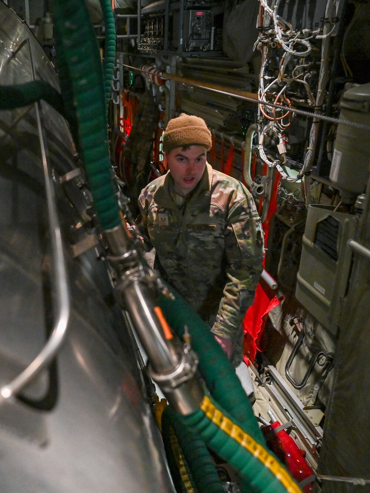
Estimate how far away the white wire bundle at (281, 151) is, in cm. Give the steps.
Endpoints: (269, 122), (291, 182)
Actual span ≈ 42.6 cm
Apparent span = √((291 - 269)² + (182 - 122)²) = 64 px
Focal length ≈ 460 px
Depth = focal length · actual span / apparent span = 460 · 42.6 / 64 = 306.2 cm
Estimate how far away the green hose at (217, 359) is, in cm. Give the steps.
Endpoints: (168, 289), (262, 445)
Actual span ≈ 38.9 cm
Apparent span = √((262 - 168)² + (445 - 289)²) = 182 px
Depth = focal length · actual span / apparent span = 460 · 38.9 / 182 = 98.3 cm
